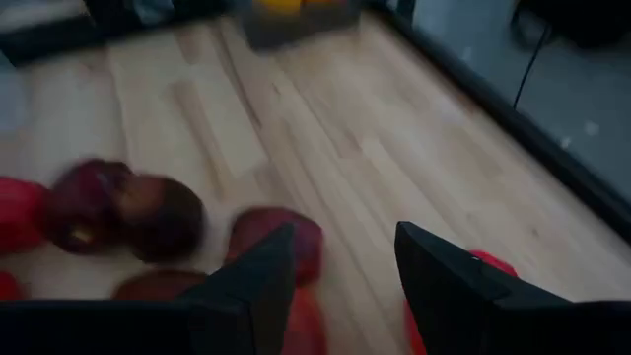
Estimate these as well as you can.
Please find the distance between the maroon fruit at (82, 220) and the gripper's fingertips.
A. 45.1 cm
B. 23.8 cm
B. 23.8 cm
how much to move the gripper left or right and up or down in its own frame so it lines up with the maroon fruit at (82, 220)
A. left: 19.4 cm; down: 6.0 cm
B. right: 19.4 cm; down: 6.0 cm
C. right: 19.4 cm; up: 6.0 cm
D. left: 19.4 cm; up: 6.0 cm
A. left: 19.4 cm; down: 6.0 cm
